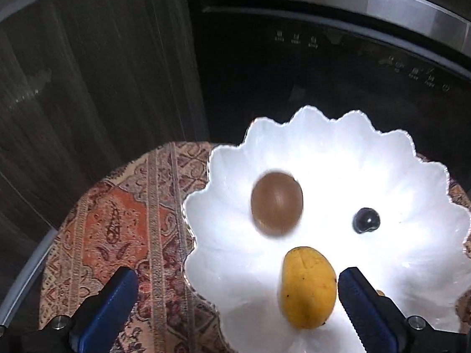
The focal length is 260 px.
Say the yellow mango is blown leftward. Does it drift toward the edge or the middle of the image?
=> the middle
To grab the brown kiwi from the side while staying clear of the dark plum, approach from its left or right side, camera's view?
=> left
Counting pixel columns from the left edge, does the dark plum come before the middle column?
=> no
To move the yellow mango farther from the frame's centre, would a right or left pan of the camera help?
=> left
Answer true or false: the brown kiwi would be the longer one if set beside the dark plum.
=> true
